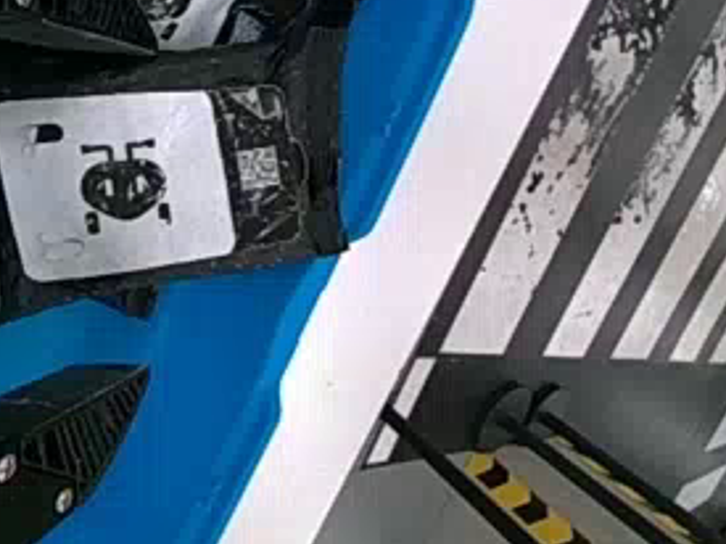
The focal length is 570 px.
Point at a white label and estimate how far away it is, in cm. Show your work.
Position in the image: (109, 159)
Opposite edges: (5, 197), (222, 161)
Size in the image = √((222 − 5)² + (197 − 161)²) = 220 px
Real size ≈ 6.4 cm
Distance from the camera = focal length × real size / size in the image = 570 × 6.4 / 220 = 16.6 cm
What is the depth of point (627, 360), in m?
3.064
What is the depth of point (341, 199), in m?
0.238
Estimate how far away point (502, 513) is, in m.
1.471
